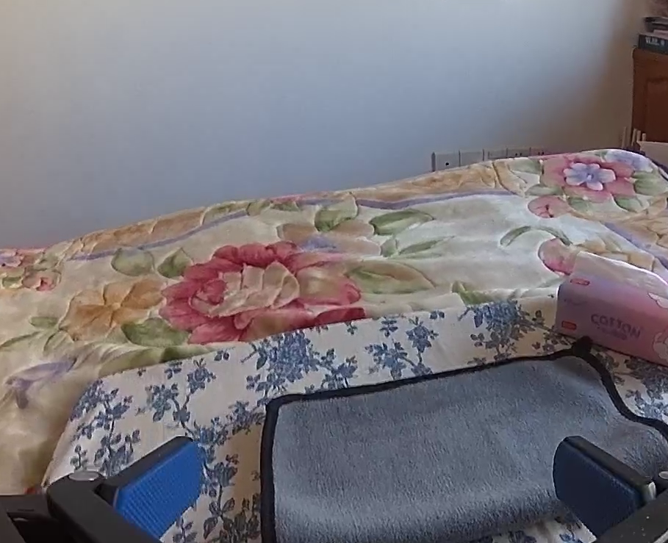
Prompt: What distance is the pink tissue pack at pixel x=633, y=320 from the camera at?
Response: I'd say 447 millimeters.

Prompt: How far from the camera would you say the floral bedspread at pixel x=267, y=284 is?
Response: 726 millimeters, roughly.

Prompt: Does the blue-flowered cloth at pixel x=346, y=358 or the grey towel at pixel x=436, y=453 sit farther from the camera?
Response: The farther one is the blue-flowered cloth.

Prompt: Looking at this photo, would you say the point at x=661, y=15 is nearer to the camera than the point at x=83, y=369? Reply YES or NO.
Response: NO

